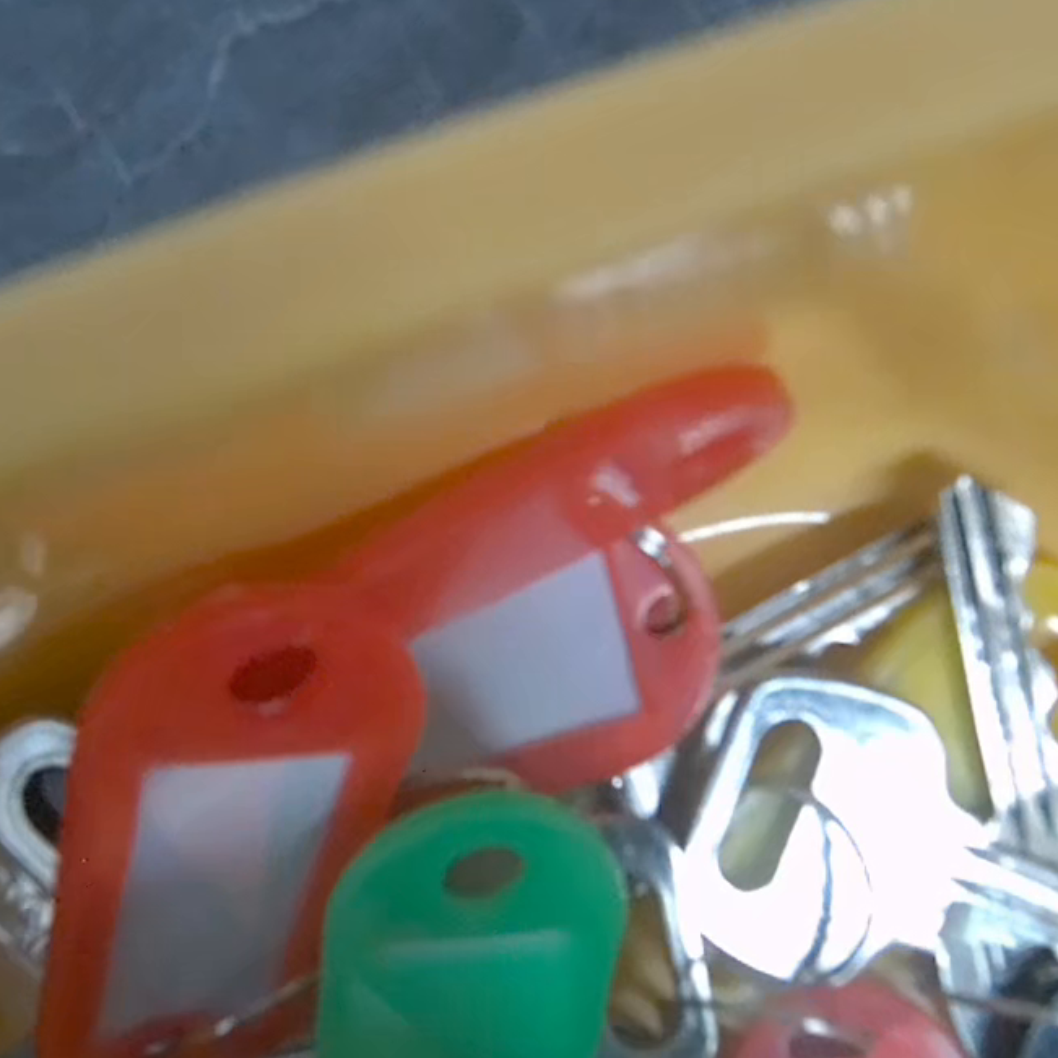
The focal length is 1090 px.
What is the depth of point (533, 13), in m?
0.102
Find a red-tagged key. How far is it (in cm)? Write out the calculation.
Position in the image: (251, 724)
Endpoints: (68, 789), (330, 889)
Size in pixels = sqrt((330 - 68)^2 + (889 - 789)^2) = 280 px
True size: about 2.1 cm
Distance = focal length * true size / size in pixels = 1090 * 2.1 / 280 = 8.2 cm
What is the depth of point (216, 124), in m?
0.101
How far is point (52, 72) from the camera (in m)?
0.100
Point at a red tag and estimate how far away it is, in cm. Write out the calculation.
Position in the image: (564, 628)
Endpoints: (541, 433), (668, 746)
Size in pixels = sqrt((668 - 541)^2 + (746 - 433)^2) = 338 px
True size: about 2.6 cm
Distance = focal length * true size / size in pixels = 1090 * 2.6 / 338 = 8.4 cm
